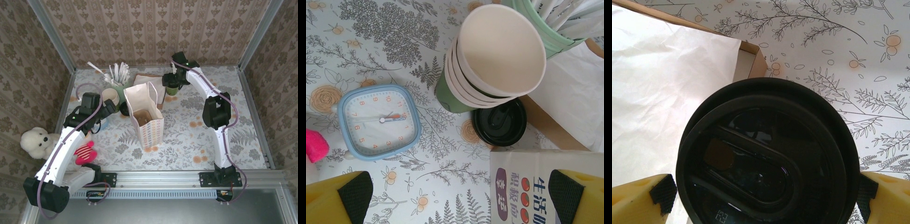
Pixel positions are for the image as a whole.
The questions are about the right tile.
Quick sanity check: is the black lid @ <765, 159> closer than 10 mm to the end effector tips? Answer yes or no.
No.
